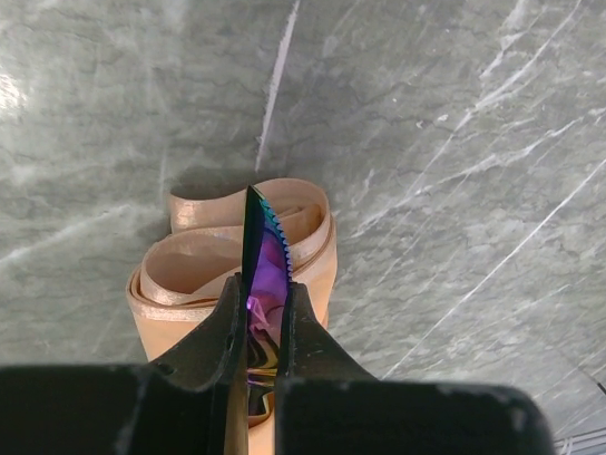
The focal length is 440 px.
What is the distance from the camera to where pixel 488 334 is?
321mm

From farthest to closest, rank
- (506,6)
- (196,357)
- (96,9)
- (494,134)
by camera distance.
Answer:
(494,134)
(506,6)
(96,9)
(196,357)

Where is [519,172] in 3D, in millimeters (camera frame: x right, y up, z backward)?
(113, 29, -229)

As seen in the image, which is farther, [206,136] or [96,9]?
[206,136]

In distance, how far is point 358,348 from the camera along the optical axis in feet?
0.899

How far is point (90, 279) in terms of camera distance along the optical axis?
0.582 ft

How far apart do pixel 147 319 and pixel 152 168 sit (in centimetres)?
5.5

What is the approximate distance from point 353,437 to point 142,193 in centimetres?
15.1

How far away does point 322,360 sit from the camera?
0.259 feet

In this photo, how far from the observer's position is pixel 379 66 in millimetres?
168

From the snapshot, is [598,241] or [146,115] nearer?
[146,115]

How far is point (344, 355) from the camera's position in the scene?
0.083m

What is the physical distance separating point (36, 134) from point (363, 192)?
131 millimetres

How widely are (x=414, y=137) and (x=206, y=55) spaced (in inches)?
3.78

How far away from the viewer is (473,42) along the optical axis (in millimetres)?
176

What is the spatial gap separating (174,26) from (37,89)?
0.047 m

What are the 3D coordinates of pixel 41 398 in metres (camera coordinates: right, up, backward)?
(-0.019, -0.013, -0.031)

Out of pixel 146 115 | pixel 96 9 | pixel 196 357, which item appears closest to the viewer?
pixel 196 357

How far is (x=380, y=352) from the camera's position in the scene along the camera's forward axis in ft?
0.935

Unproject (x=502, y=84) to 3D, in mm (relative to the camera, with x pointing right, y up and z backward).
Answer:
(87, 62, -192)

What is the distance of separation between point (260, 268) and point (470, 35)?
0.410 ft

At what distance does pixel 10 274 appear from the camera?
164 mm

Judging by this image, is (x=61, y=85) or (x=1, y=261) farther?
(x=1, y=261)
